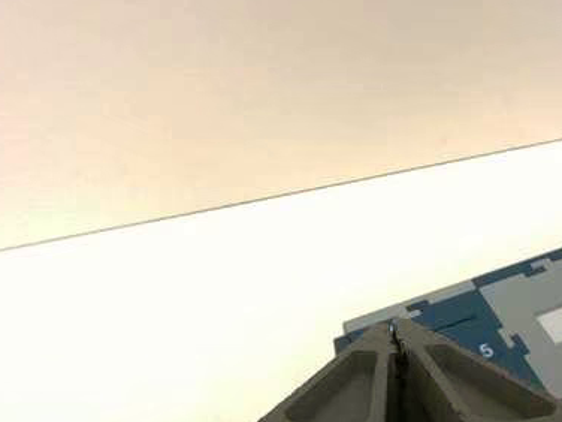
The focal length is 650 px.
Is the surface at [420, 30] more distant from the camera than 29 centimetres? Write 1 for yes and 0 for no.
1
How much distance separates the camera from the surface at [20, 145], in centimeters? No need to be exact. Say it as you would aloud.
sixty centimetres
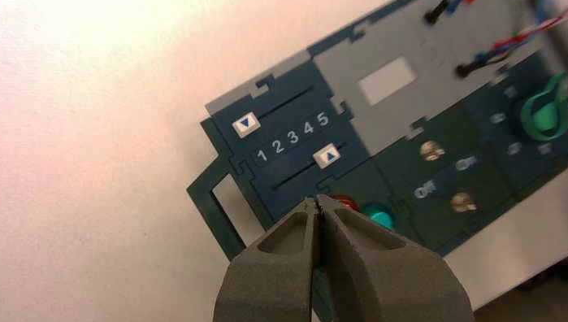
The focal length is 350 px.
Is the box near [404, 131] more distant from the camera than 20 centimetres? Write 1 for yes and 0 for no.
1
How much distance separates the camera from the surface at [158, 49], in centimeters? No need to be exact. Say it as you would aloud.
thirty-seven centimetres
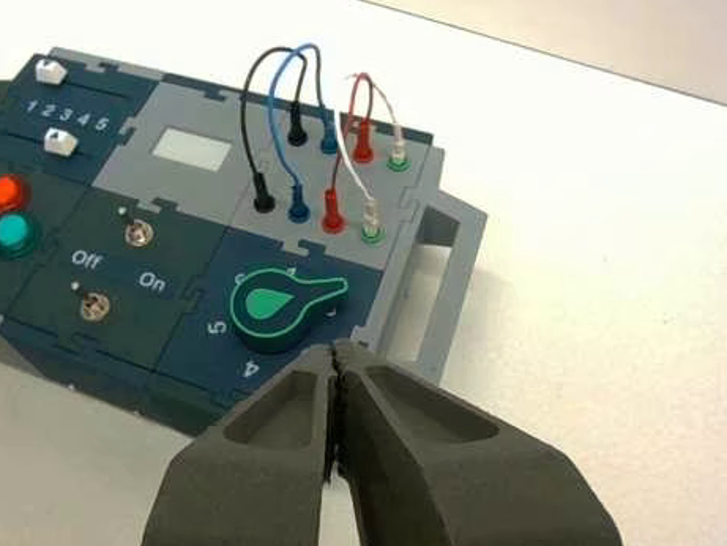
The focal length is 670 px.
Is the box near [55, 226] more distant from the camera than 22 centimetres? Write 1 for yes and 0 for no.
1
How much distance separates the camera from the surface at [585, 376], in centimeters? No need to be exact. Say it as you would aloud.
forty-five centimetres
